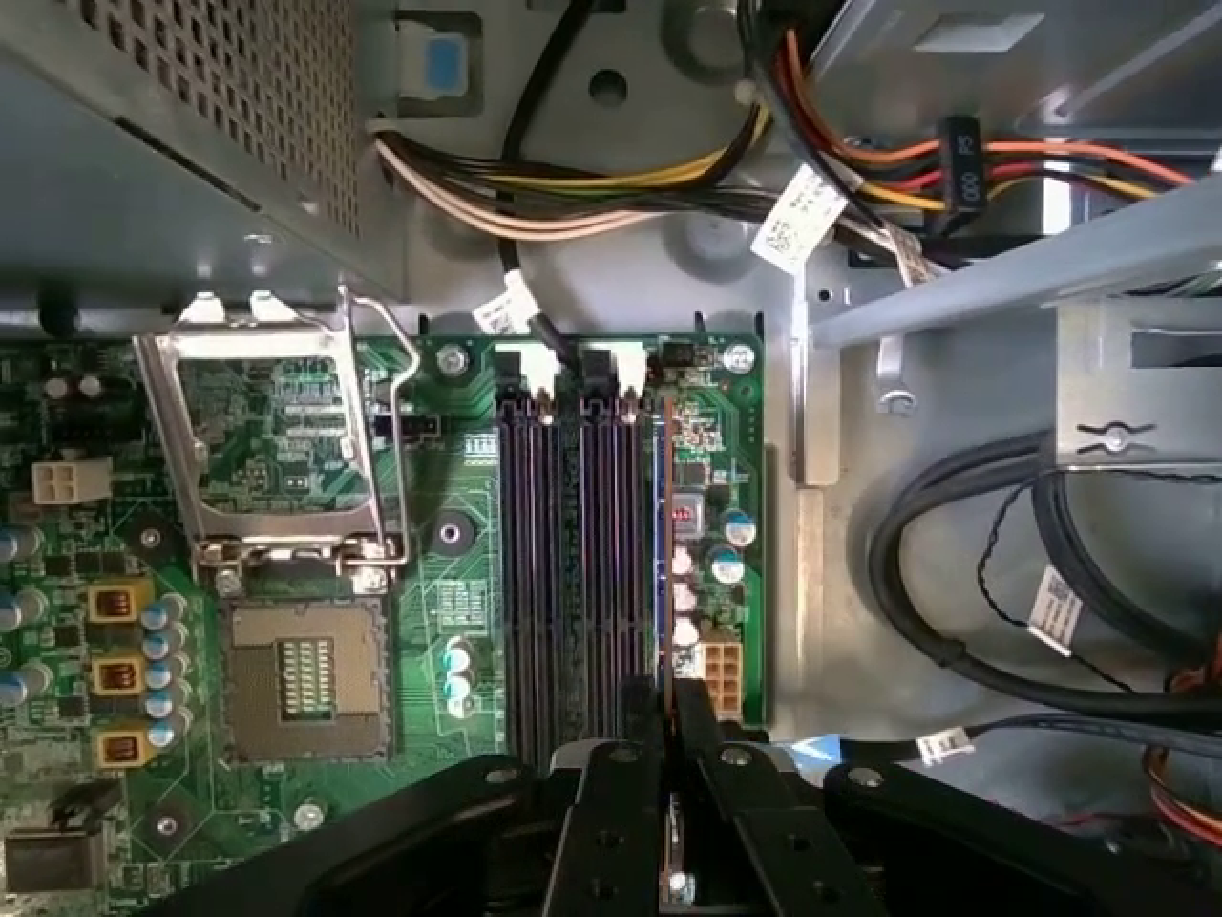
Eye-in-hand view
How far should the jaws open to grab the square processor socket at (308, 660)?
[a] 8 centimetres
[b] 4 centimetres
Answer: b
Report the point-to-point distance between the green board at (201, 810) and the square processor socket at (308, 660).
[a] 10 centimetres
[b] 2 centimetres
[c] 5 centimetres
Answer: c
